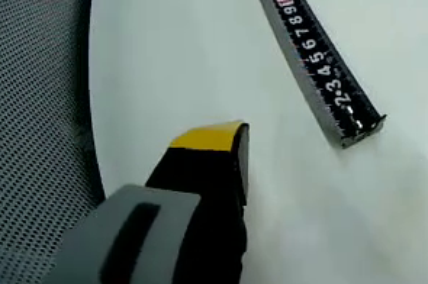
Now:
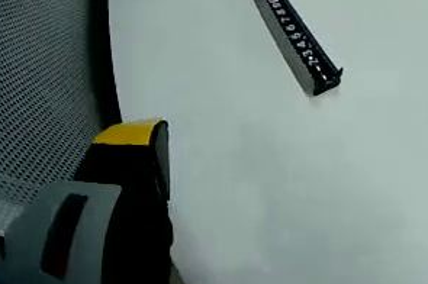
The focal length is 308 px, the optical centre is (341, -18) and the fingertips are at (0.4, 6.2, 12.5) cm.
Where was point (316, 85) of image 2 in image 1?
[344, 136]
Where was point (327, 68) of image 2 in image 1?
[363, 111]
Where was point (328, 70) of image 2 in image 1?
[365, 114]
